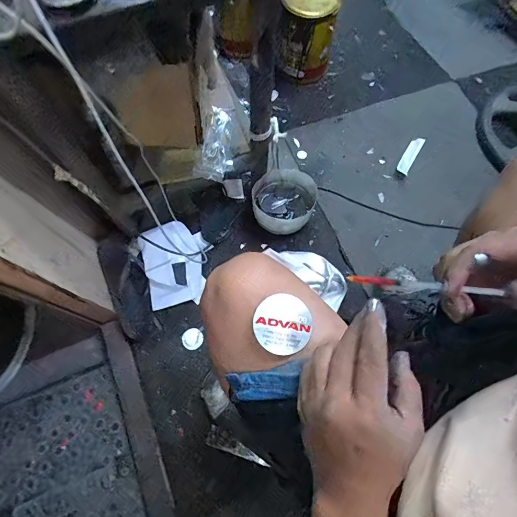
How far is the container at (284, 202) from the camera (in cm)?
83.6
